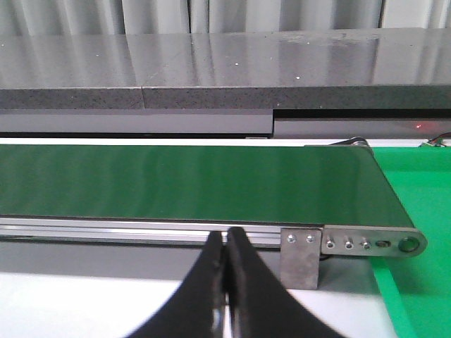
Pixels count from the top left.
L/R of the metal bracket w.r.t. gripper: right
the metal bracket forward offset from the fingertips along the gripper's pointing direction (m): 0.157
